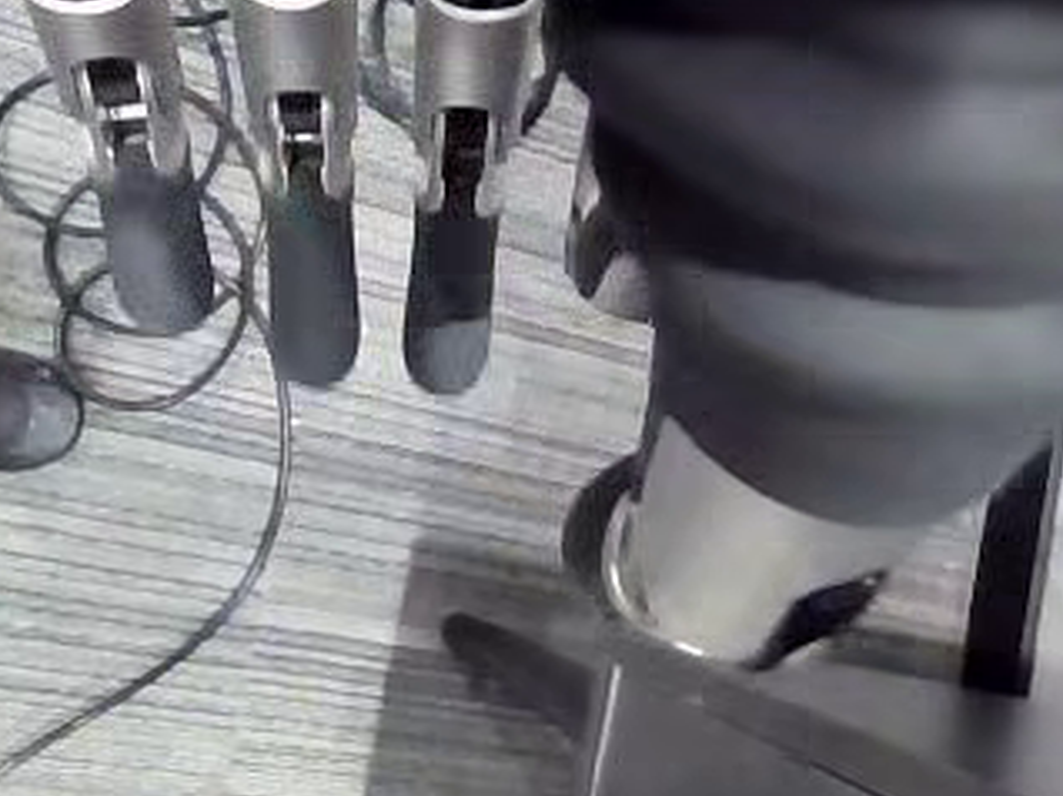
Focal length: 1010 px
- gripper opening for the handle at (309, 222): 13 mm
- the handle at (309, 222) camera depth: 152 mm
